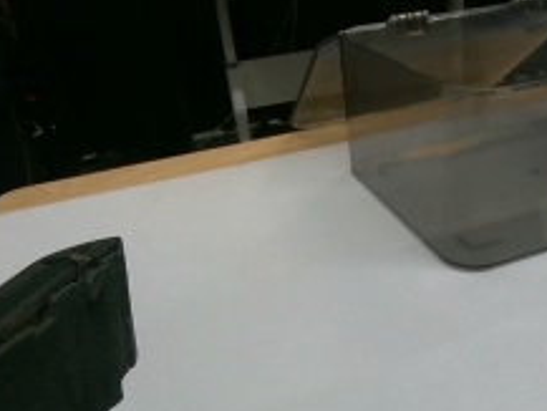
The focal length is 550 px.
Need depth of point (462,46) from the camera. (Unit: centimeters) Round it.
about 40 cm
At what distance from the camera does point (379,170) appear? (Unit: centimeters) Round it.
about 35 cm
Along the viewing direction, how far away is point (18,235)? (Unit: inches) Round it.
about 15 in
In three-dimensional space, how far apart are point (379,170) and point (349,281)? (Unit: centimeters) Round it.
about 9 cm
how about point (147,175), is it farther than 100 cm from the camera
no
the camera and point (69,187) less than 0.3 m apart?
no
